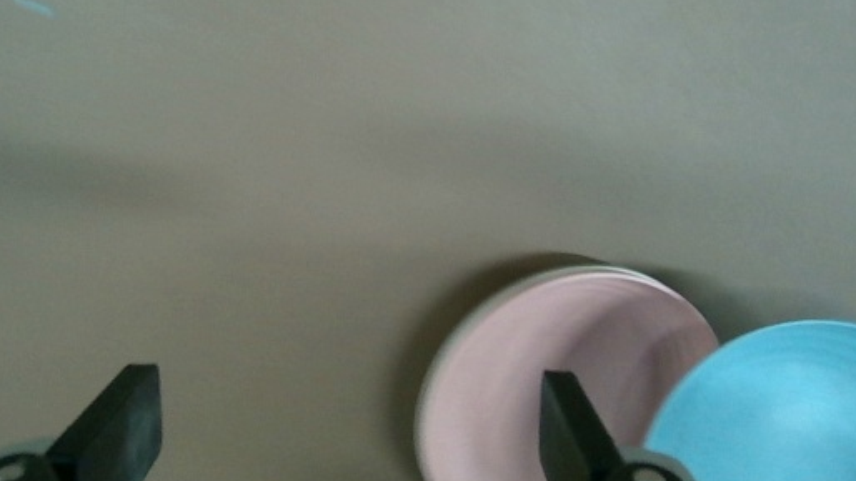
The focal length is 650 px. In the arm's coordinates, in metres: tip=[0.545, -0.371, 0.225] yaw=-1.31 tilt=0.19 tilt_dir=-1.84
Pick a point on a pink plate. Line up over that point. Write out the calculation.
Pink plate: at (613, 327)
Going straight down, the gripper lands at: (313, 201)
Error right in the picture ≈ 0.182 m
Error up in the picture ≈ -0.088 m
Picture right, in the arm's axes = (cos(yaw), sin(yaw)) = (cos(-1.31), sin(-1.31)) = (0.258, -0.966)
Picture up, in the arm's axes = (-sin(yaw), cos(yaw)) = (0.966, 0.258)
Move = error right · picture right + error up · picture up = 0.182 · (0.258, -0.966) + (-0.088) · (0.966, 0.258) = (-0.038, -0.199) m
New position = tip + move = (0.545, -0.371) + (-0.038, -0.199) = (0.507, -0.570) m
Distance to move = √((-0.038)² + (-0.199)²) = 0.203 m
Lined up to begin with (within 0.02 m)? 0.203 ≥ 0.02, so no
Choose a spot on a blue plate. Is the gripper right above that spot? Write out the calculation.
Blue plate: at (803, 406)
Going straight down, the gripper lands at: (313, 201)
Error right in the picture ≈ 0.308 m
Error up in the picture ≈ -0.146 m
Picture right, in the arm's axes = (cos(yaw), sin(yaw)) = (cos(-1.31), sin(-1.31)) = (0.258, -0.966)
Picture up, in the arm's axes = (-sin(yaw), cos(yaw)) = (0.966, 0.258)
Move = error right · picture right + error up · picture up = 0.308 · (0.258, -0.966) + (-0.146) · (0.966, 0.258) = (-0.062, -0.335) m
New position = tip + move = (0.545, -0.371) + (-0.062, -0.335) = (0.483, -0.706) m
Distance to move = √((-0.062)² + (-0.335)²) = 0.341 m
Lined up (within 0.02 m)? 0.341 ≥ 0.02, so no
